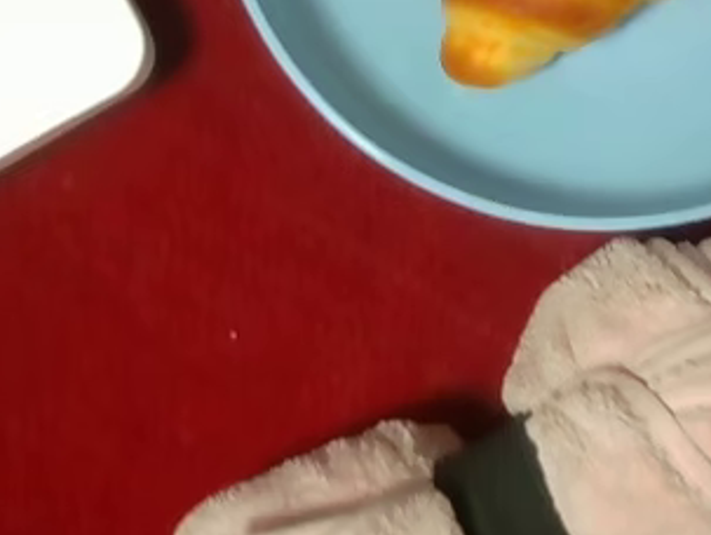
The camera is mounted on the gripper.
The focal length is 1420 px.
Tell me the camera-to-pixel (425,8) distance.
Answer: 42.0 cm
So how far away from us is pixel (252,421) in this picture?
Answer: 43.4 cm
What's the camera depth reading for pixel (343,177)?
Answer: 42.9 cm
